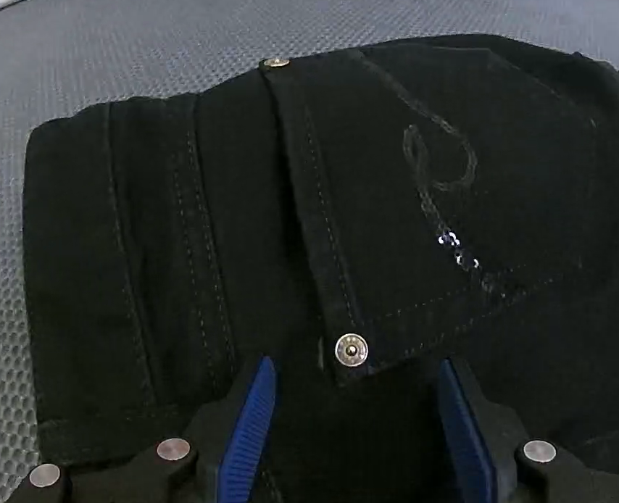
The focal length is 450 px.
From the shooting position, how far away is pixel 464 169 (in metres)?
0.151

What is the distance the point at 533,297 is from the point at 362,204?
6.5 centimetres

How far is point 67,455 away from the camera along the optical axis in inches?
3.89

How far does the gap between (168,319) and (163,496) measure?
6.2cm

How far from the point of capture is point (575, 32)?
30.9cm

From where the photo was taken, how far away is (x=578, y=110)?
17.3 cm

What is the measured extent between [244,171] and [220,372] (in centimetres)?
6.4

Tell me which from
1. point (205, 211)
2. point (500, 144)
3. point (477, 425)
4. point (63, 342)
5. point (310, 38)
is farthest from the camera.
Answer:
point (310, 38)

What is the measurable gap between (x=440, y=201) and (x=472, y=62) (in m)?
0.083

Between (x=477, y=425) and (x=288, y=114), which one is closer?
(x=477, y=425)

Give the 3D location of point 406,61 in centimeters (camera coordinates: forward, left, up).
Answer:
(17.4, -4.0, 8.1)

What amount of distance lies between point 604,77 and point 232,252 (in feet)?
0.674

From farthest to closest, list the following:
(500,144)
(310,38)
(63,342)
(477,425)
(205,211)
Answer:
(310,38) → (500,144) → (205,211) → (63,342) → (477,425)

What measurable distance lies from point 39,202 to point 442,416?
14.3cm

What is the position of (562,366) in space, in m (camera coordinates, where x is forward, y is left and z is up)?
(0.122, -0.080, -0.037)

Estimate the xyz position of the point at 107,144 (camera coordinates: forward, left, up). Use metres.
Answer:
(0.139, 0.070, 0.036)

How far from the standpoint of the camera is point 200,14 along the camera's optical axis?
30.2cm

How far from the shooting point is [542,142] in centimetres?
16.0

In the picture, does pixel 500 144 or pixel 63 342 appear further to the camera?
pixel 500 144

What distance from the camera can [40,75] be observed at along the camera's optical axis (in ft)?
0.862

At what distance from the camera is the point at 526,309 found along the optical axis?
0.428 ft

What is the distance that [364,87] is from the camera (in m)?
0.163
